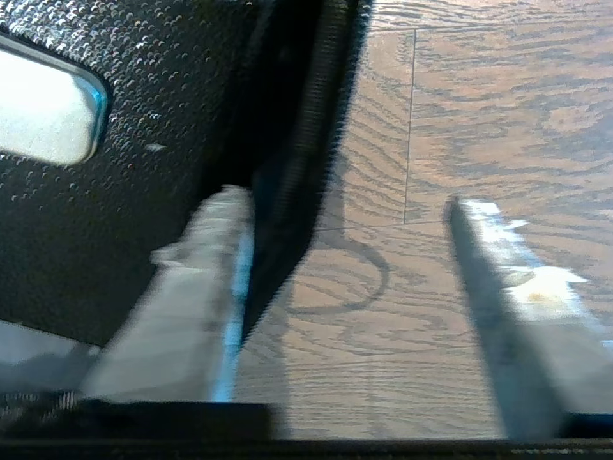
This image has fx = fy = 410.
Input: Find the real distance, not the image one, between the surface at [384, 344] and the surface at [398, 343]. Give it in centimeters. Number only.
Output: 1.2
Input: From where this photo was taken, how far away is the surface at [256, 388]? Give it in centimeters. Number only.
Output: 33.6
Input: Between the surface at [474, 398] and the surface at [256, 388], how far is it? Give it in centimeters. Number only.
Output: 19.0
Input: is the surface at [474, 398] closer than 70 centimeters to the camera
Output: Yes.
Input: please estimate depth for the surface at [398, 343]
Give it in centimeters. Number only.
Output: 32.3
